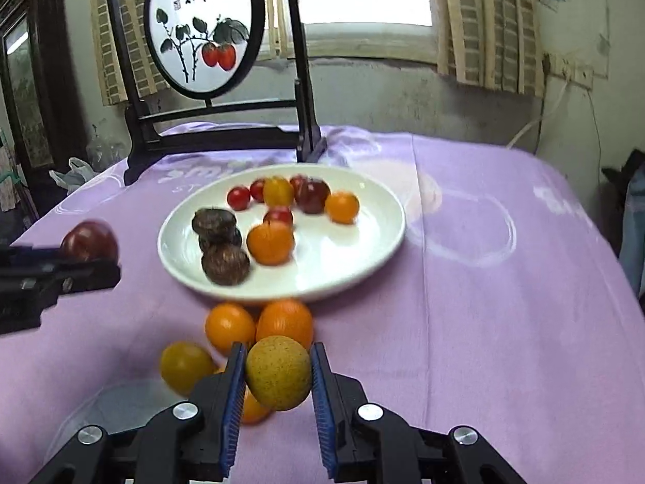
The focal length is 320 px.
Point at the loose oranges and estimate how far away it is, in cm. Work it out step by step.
Position in the image: (285, 321)
Endpoints: (259, 317), (313, 326)
Size in pixels = sqrt((313 - 259)^2 + (326 - 317)^2) = 55 px
Real size ≈ 3.8 cm
Distance = focal length * real size / size in pixels = 320 * 3.8 / 55 = 22.1 cm
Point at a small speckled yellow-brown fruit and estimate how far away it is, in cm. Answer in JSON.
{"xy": [278, 373], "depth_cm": 10.3}
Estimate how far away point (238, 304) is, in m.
0.240
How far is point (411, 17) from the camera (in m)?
0.732
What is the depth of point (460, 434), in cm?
6.1
